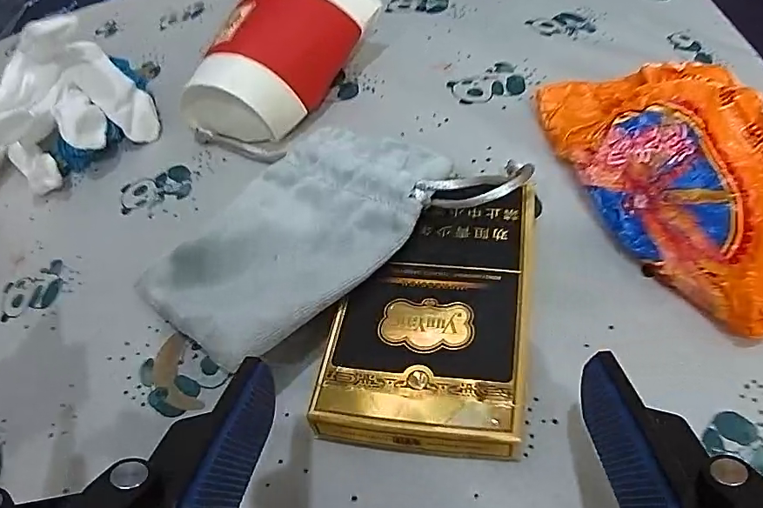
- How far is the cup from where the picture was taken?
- roughly 21.4 cm
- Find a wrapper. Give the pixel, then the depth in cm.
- (679,185), 18.0 cm
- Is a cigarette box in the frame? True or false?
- true
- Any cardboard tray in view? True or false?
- false
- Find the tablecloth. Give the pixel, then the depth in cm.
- (600,11), 28.3 cm
